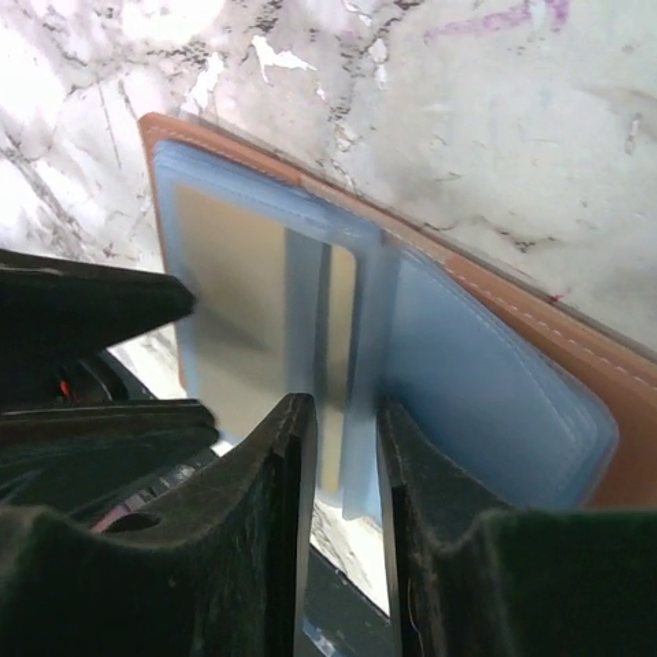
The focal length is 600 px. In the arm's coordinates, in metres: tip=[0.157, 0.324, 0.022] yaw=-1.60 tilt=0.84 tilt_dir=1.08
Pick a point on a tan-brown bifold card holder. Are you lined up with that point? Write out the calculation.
Tan-brown bifold card holder: at (352, 314)
Spot straight below the gripper: (355, 401)
Offset right in the picture ~ 0.001 m
Offset up in the picture ~ 0.026 m
Picture right, in the arm's axes = (cos(yaw), sin(yaw)) = (cos(-1.60), sin(-1.60)) = (-0.029, -1.000)
Picture up, in the arm's axes = (-sin(yaw), cos(yaw)) = (1.000, -0.029)
Move = offset right * picture right + offset up * picture up = 0.001 * (-0.029, -1.000) + 0.026 * (1.000, -0.029) = (0.026, -0.002) m
Goal = tip + move = (0.157, 0.324) + (0.026, -0.002) = (0.183, 0.322) m
Distance to move = sqrt(0.026**2 + (-0.002)**2) = 0.026 m
Lined up (within 0.02 m)? 0.026 >= 0.02, so no
